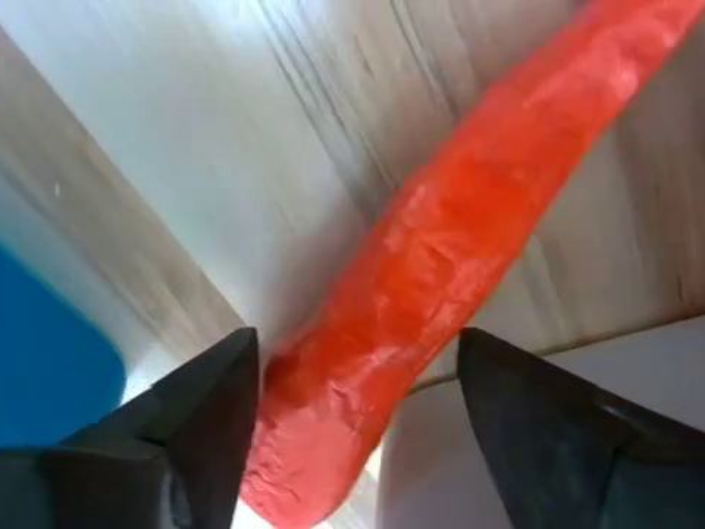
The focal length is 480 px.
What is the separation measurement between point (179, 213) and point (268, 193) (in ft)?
0.073

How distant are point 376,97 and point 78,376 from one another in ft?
0.336

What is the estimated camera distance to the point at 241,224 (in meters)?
0.111

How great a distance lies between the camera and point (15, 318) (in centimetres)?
11.0

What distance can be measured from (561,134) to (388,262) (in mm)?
37

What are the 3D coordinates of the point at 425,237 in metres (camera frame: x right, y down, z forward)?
(0.013, -0.005, 0.091)

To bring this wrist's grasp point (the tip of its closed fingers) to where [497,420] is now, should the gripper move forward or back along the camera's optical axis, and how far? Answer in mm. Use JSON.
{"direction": "back", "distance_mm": 21}

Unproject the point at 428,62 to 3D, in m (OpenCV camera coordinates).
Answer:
(0.014, -0.037, 0.089)

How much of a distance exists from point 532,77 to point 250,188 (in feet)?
0.195

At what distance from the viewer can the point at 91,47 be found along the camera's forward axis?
0.087 m

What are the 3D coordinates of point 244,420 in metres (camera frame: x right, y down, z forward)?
(-0.021, 0.030, 0.089)

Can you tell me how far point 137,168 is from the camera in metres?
0.102

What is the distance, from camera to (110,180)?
0.104 meters

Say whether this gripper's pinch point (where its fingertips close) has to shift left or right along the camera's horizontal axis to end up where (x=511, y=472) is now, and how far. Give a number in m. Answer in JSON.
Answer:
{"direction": "right", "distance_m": 0.026}

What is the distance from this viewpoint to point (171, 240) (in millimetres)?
114

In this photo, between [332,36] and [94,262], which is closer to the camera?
[332,36]

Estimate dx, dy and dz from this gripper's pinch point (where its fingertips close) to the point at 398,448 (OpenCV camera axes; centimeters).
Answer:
(1.1, 3.0, 2.0)

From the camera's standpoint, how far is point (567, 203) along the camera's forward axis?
0.107m

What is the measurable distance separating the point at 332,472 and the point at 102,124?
93 mm

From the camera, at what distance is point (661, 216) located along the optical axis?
4.27 inches

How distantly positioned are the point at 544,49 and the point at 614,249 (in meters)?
0.052

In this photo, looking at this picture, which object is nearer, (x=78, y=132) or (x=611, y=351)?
(x=78, y=132)

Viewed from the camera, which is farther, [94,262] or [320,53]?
[94,262]

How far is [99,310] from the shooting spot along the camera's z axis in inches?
5.08

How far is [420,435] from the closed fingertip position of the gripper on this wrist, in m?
0.036
